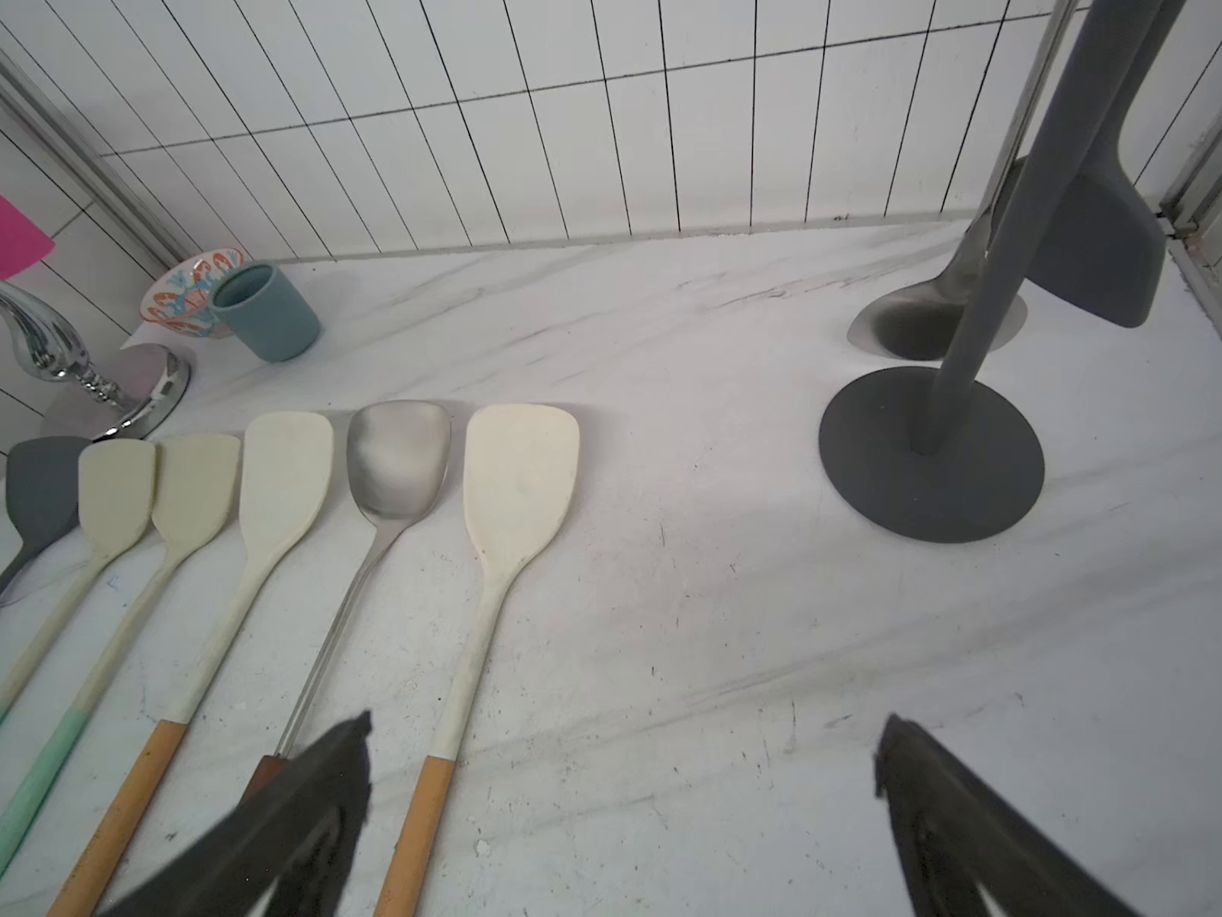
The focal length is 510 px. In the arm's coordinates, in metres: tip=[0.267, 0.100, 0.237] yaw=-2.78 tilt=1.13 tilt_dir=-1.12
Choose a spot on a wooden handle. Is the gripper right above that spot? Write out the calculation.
Wooden handle: pixel (424, 816)
Spot straight below the gripper: (702, 840)
Error right in the picture: about -0.154 m
Error up in the picture: about 0.010 m
Picture right, in the arm's axes = (cos(yaw), sin(yaw)) = (cos(-2.78), sin(-2.78)) = (-0.935, -0.354)
Picture up, in the arm's axes = (-sin(yaw), cos(yaw)) = (0.354, -0.935)
Move = error right * picture right + error up * picture up = -0.154 * (-0.935, -0.354) + 0.010 * (0.354, -0.935) = (0.148, 0.045) m
Target = tip + move = (0.267, 0.100) + (0.148, 0.045) = (0.415, 0.145) m
Length of the move = sqrt(0.148^2 + 0.045^2) = 0.155 m
Lined up (within 0.02 m)? 0.155 >= 0.02, so no
